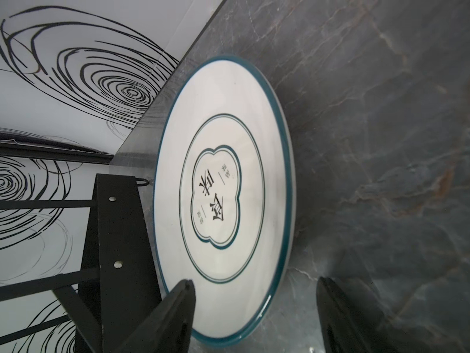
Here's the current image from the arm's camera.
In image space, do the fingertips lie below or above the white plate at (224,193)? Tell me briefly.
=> In the photo, the fingertips are below the white plate at (224,193).
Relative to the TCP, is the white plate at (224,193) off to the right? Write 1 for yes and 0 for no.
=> 0
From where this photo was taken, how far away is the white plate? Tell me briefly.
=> Roughly 161 millimetres.
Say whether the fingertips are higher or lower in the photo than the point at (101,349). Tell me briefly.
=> In the photo, the fingertips appear higher than the point at (101,349).
